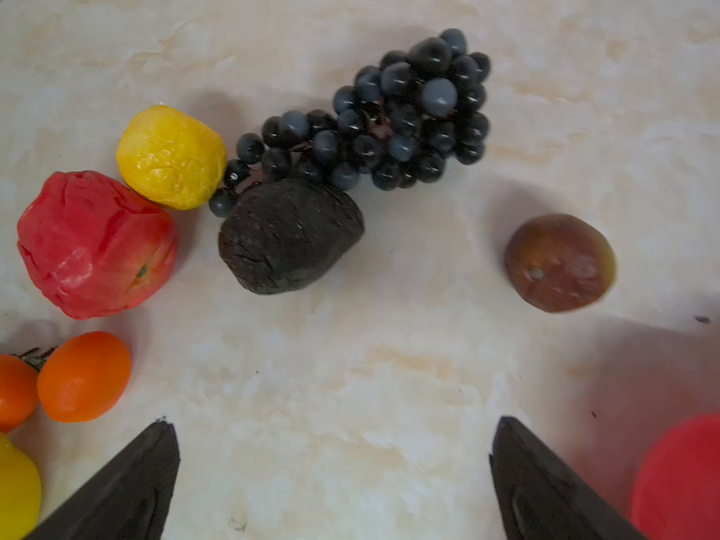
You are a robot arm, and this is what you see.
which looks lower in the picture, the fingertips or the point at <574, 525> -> The point at <574, 525>.
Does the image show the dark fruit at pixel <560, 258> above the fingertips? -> Yes.
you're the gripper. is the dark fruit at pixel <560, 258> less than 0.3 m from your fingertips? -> Yes.
